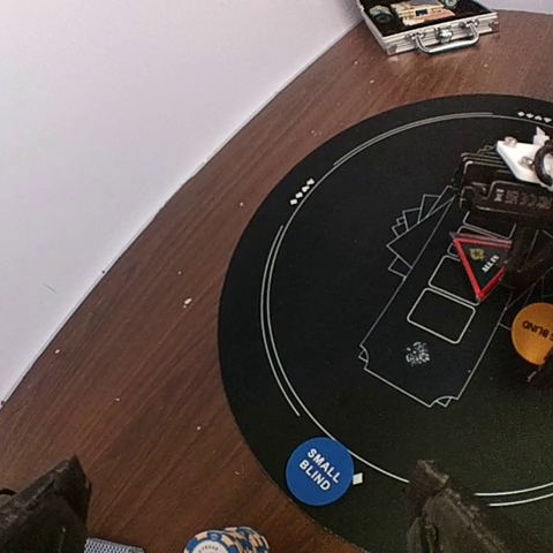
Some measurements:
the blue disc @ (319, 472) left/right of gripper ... right
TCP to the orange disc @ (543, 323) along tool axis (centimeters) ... 13
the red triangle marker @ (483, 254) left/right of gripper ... right
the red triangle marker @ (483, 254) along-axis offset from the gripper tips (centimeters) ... 20
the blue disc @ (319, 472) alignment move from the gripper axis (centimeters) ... right 5, then down 13
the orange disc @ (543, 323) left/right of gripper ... right
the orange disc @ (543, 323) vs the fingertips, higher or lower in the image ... higher
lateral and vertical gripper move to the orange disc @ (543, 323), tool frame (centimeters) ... right 21, then down 3
